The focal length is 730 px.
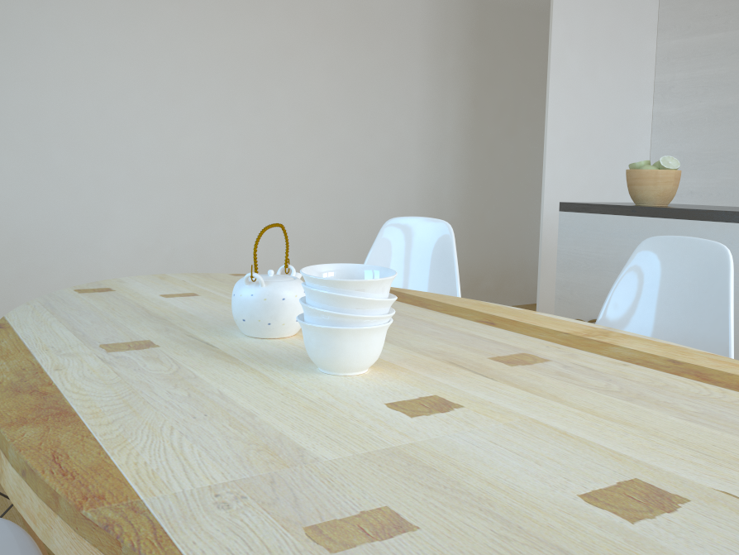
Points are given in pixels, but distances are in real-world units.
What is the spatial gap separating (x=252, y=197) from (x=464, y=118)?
1893 millimetres

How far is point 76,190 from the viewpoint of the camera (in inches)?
163

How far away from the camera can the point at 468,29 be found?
5563 mm

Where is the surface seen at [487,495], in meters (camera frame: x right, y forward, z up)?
(0.11, 0.72, -0.21)

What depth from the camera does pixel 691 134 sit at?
4.55 meters

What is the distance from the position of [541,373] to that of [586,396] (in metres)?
0.13

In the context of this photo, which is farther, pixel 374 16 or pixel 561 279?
pixel 374 16

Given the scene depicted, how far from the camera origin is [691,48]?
4.51 metres

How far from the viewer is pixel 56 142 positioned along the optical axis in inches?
159

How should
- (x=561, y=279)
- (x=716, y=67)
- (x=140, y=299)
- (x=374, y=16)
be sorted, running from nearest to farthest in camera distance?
1. (x=140, y=299)
2. (x=561, y=279)
3. (x=716, y=67)
4. (x=374, y=16)

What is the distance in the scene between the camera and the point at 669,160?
2876 millimetres

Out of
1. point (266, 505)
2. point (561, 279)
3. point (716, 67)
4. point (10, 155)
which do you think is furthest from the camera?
point (716, 67)

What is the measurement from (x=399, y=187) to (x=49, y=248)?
2467 mm

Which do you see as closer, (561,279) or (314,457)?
(314,457)

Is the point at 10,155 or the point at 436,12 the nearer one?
the point at 10,155

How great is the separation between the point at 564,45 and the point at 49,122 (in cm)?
299

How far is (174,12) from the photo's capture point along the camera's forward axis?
14.1ft

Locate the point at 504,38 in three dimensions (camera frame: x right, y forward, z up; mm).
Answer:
(1078, 5775, 1905)

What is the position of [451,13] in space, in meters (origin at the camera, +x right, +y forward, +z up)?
(0.62, 5.45, 1.99)

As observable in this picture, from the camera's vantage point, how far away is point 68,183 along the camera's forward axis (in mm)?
4110

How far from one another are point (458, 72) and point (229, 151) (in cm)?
199

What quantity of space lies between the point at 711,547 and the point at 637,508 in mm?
78

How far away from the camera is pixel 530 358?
128 centimetres
